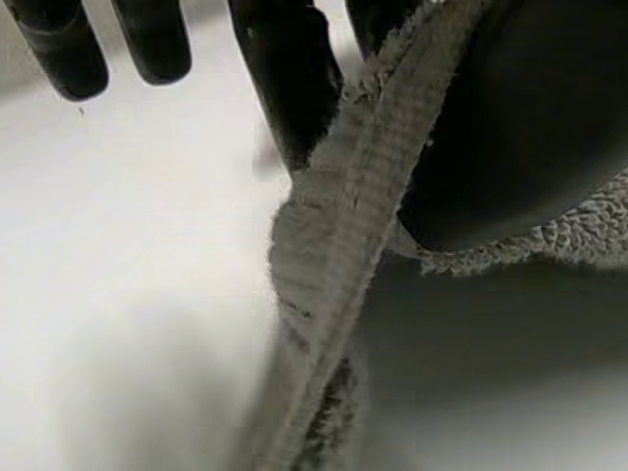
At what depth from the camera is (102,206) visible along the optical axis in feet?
1.424

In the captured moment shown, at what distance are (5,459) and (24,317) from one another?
3.76 inches

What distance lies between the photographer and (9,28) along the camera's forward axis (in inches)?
26.49

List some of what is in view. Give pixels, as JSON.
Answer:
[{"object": "hem", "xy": [329, 249]}]

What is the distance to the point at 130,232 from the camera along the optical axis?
399 millimetres

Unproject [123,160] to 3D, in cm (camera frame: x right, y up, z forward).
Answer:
(-13.4, 5.2, 48.6)

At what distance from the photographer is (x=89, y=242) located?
401mm

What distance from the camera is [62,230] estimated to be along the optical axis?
0.422 meters

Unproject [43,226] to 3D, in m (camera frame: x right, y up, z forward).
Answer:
(-0.169, 0.005, 0.432)

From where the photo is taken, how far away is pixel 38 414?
292 millimetres

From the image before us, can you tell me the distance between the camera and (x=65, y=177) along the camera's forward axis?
48.5 centimetres

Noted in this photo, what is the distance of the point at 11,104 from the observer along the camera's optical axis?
0.663 m
